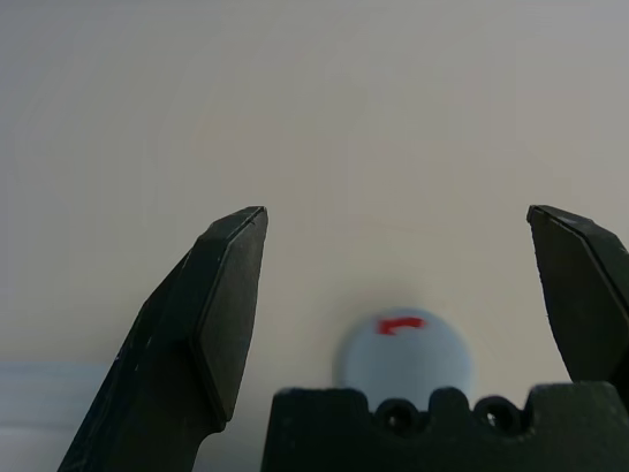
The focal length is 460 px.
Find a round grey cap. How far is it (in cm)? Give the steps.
Pixel: (404, 354)
Opposite edges: (336, 358), (470, 358)
Size in the image = 470 − 336 = 134 px
Physical size ≈ 5.0 cm
Depth = focal length × physical size ÷ size in the image = 460 × 5.0 ÷ 134 = 17.2 cm
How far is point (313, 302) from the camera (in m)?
0.189
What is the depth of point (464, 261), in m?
0.198
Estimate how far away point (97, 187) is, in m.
0.252
